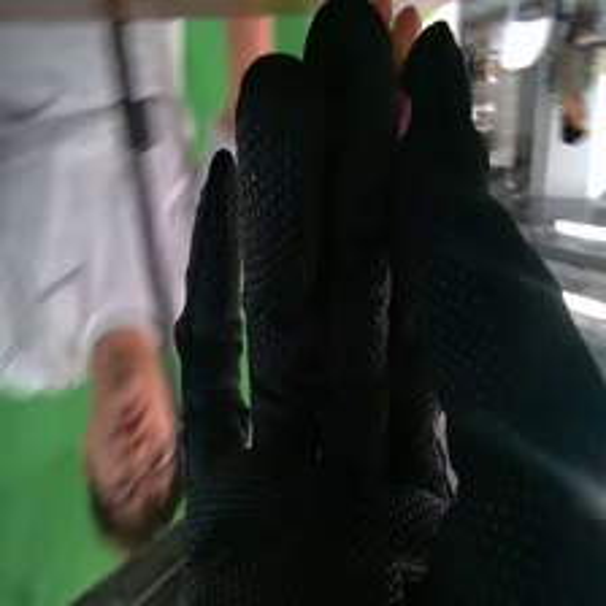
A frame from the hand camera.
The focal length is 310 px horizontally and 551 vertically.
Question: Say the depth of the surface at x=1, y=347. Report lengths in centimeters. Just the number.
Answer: 53

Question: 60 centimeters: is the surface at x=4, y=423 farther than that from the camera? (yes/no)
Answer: yes

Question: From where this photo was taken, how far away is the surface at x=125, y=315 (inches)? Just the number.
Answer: 24

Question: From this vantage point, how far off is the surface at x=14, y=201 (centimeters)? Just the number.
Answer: 51

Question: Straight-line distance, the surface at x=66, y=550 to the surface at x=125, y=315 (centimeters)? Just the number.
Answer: 93

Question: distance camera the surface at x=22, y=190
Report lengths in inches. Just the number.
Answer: 20

